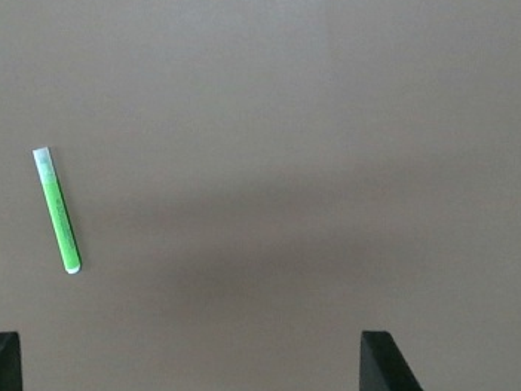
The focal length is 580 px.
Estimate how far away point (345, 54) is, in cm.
55.8
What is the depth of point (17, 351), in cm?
15.4
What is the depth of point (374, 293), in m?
0.582
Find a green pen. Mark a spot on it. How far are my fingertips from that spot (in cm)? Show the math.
Where the fingertips would meet: pixel (192, 344), depth ≈ 16.4 cm
Green pen: pixel (43, 161), depth ≈ 57.9 cm
Ahead = object depth - fingertip depth = 57.9 - 16.4 = 41.5 cm
Right of the fingertips ≈ -17.6 cm
Down from the fingertips ≈ -2.8 cm
Straight-line distance = √(ahead² + right² + down²) = √(41.5² + (-17.6)² + (-2.8)²) = 45.2 cm
